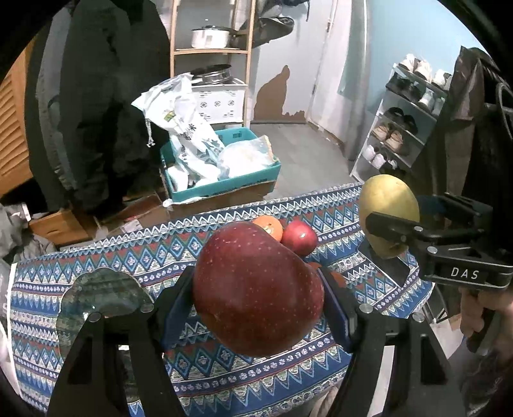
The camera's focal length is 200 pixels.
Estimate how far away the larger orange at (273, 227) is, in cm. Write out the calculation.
True size ≈ 5.7 cm
Endpoints: (259, 216), (282, 234)
Size in pixels = √((282 − 259)² + (234 − 216)²) = 29 px
Depth = focal length × true size / size in pixels = 200 × 5.7 / 29 = 39.3 cm
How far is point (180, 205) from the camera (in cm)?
51.4
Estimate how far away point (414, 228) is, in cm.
10.0
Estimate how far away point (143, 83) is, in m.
0.395
